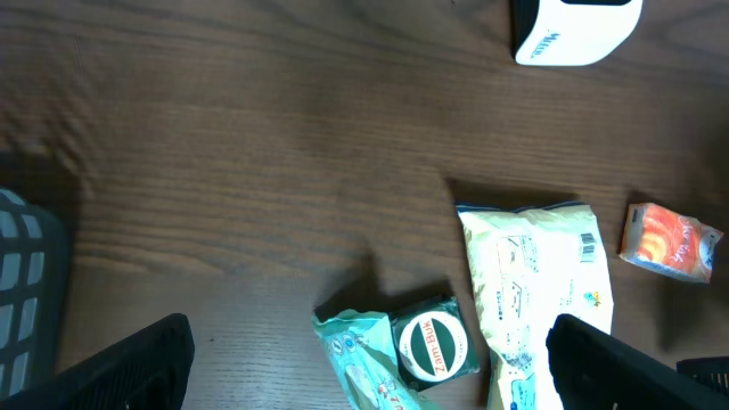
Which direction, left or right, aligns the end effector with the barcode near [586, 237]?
right

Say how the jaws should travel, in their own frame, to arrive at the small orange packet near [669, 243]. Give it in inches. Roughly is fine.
10 right, then 4 down, then 8 forward

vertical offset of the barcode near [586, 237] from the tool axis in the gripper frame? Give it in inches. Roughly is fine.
3 down

